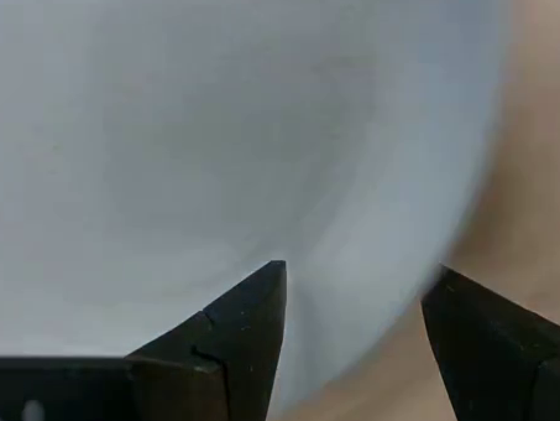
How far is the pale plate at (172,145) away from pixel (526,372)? About 100 millimetres
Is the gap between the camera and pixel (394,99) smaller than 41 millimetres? Nope
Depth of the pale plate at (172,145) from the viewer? About 117 millimetres
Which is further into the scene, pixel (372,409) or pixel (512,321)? Pixel (372,409)
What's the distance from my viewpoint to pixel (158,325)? About 136 millimetres
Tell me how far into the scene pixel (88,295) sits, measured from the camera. About 137 millimetres
